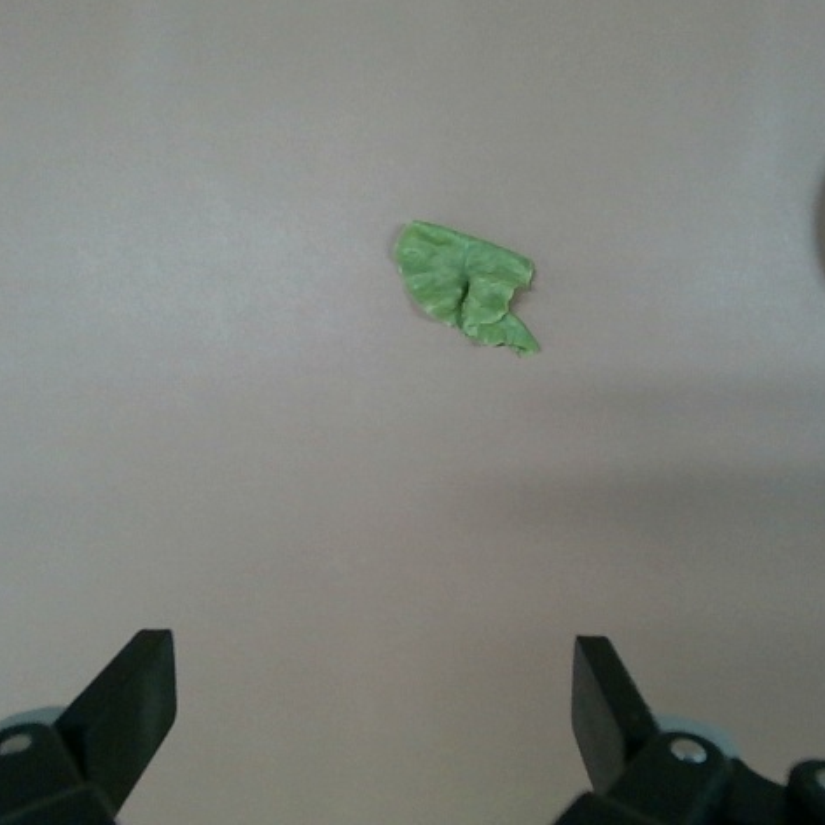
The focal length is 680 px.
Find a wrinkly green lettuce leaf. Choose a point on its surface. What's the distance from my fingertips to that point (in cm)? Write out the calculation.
Where the fingertips would meet: at (375, 669), depth ≈ 16.4 cm
Wrinkly green lettuce leaf: at (460, 278), depth ≈ 57.7 cm
Forward = object depth - fingertip depth = 57.7 - 16.4 = 41.3 cm
Right of the fingertips ≈ 4.6 cm
Down from the fingertips ≈ -17.6 cm
Distance = sqrt(forward^2 + right^2 + down^2) = sqrt(41.3^2 + 4.6^2 + (-17.6)^2) = 45.1 cm
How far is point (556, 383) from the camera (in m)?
0.594
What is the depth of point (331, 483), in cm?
61.1
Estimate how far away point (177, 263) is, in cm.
59.0
